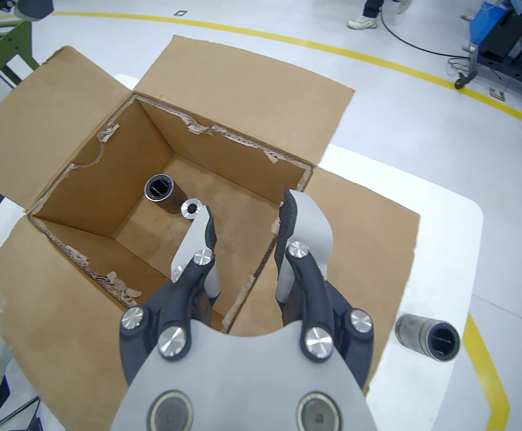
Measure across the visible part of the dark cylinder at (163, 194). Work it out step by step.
Real size: about 4.7 cm
Edges: (157, 205), (173, 181)
Apparent size = sqrt((173 - 157)^2 + (205 - 181)^2) = 29 px
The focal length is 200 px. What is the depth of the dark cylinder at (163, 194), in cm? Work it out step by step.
Depth = focal length * real size / apparent size = 200 * 4.7 / 29 = 32.4 cm
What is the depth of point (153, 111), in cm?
30.2
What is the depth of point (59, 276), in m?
0.20
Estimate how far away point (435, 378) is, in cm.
26.3
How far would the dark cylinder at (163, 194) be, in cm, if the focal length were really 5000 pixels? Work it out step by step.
Depth = focal length * real size / apparent size = 5000 * 4.7 / 29 = 810.3 cm
